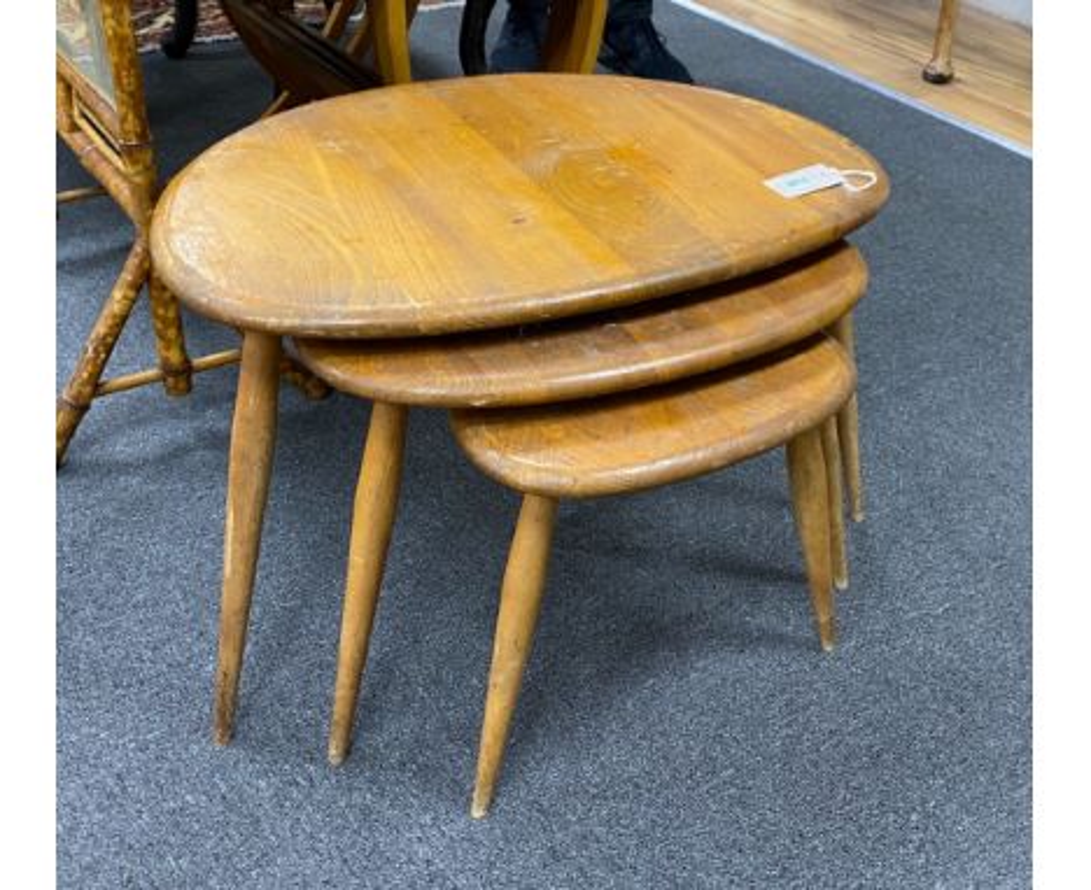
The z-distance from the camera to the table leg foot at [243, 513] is 1.66 metres.
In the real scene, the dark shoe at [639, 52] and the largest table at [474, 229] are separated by 1.50 metres, point to point.
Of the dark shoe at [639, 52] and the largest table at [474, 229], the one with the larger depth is the dark shoe.
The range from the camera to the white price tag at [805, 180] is 1.69 metres.
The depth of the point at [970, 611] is 1.93 metres.
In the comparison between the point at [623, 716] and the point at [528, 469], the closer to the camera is the point at [528, 469].
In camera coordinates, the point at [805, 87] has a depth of 3.25 metres.
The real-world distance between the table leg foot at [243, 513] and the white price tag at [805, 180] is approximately 0.58 metres.
